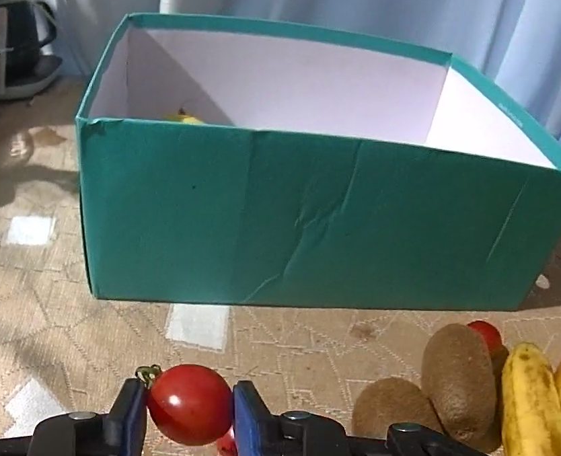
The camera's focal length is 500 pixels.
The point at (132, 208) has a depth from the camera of 233 millimetres.
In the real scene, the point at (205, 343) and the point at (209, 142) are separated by 107 millimetres, point to point.
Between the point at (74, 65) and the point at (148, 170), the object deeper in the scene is the point at (74, 65).
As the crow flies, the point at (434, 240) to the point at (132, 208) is 161 millimetres.
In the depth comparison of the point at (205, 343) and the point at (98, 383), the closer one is the point at (98, 383).
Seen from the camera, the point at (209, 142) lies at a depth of 217 millimetres.
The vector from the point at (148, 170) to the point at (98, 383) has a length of 106 millimetres.
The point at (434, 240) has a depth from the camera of 272 millimetres.
